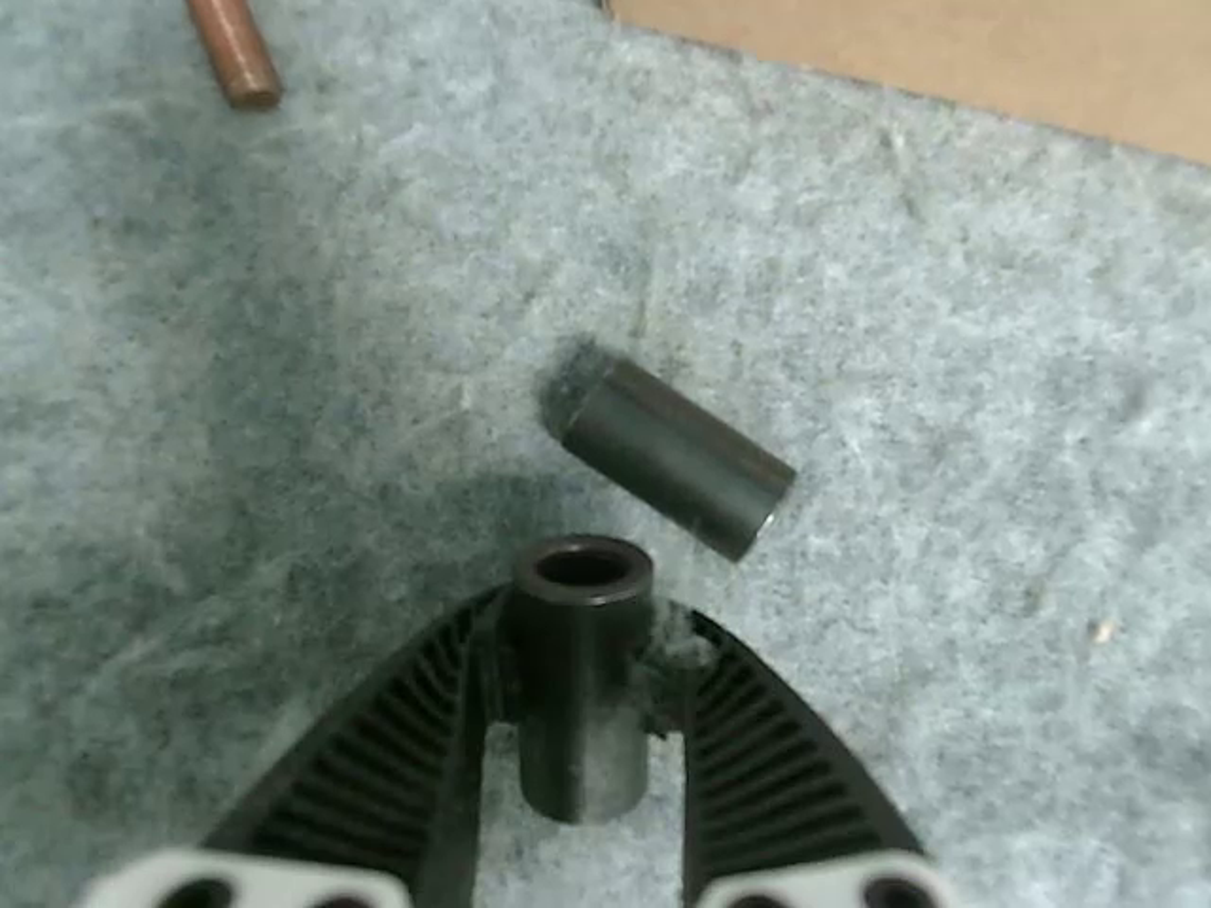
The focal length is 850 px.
How far should the jaws open to grab the spare sleeve near [680, 458] (millimeters)? Roughly is fine.
16
I'm curious how long the spare sleeve near [680, 458] is. Answer in millimeters. Roughly is fine.
33
What's the 3D distance the held sleeve near [578, 729] to the spare sleeve near [680, 458] (millimeters)? Roughly is fine.
41
camera to the spare sleeve near [680, 458] distance pls
Answer in millimeters. Roughly is fine.
125
